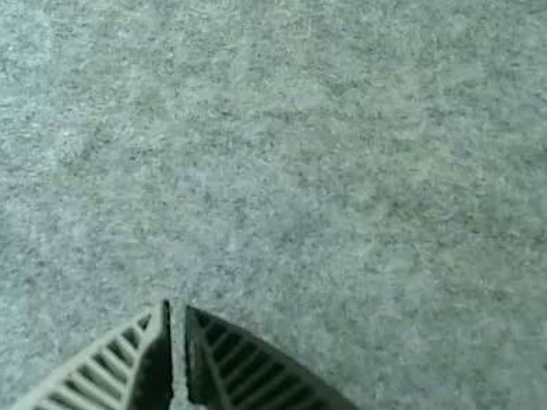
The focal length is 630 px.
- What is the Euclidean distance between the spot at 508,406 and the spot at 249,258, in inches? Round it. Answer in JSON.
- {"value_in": 3}
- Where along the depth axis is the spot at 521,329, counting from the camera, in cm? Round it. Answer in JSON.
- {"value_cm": 18}
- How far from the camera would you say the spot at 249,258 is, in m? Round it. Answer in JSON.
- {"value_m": 0.18}
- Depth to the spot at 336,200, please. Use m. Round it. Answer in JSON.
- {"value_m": 0.19}
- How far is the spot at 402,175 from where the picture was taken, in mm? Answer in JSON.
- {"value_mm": 195}
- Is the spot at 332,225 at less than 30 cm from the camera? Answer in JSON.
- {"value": true}
